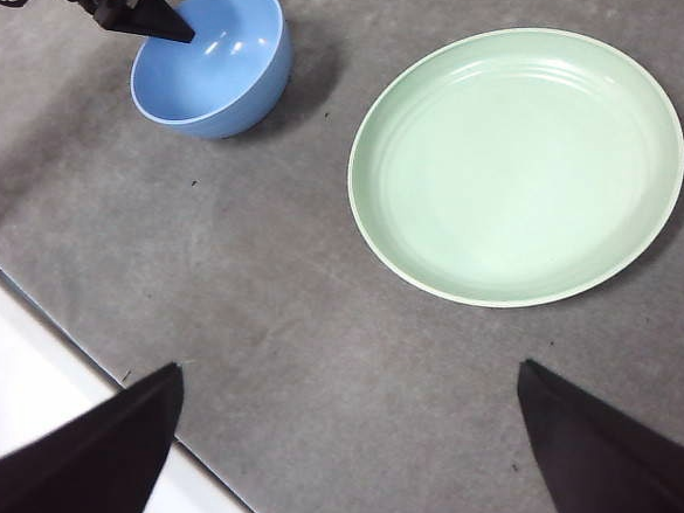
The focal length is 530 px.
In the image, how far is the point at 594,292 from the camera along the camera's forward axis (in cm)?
30.4

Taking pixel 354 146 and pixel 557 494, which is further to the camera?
pixel 354 146

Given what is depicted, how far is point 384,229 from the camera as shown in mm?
349

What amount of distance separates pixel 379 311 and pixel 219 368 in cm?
11.7

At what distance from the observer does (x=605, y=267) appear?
11.38 inches

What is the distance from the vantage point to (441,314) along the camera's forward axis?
32.7cm

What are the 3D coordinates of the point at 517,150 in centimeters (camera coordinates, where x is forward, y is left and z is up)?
(34.8, -11.6, 7.1)

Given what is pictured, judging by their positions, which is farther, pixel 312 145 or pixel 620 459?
pixel 312 145

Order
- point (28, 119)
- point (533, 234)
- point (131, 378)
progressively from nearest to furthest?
point (533, 234)
point (131, 378)
point (28, 119)

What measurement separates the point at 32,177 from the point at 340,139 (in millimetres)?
303

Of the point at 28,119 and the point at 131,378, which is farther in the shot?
the point at 28,119

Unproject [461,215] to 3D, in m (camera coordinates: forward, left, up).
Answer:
(0.344, -0.078, 0.027)

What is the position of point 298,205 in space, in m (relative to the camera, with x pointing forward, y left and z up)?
(0.393, 0.032, 0.038)

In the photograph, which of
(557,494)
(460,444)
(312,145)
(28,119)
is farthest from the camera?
(28,119)

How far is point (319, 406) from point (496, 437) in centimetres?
10.6

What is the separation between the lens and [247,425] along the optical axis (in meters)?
0.338

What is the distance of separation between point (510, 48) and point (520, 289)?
0.574ft

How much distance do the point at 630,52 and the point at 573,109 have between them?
0.062m

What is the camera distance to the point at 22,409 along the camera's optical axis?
0.395 meters

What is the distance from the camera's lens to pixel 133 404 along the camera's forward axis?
10.1 cm

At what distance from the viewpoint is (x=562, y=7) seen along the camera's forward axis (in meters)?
0.387

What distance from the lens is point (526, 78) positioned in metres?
0.364

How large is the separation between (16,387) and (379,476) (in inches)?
11.29
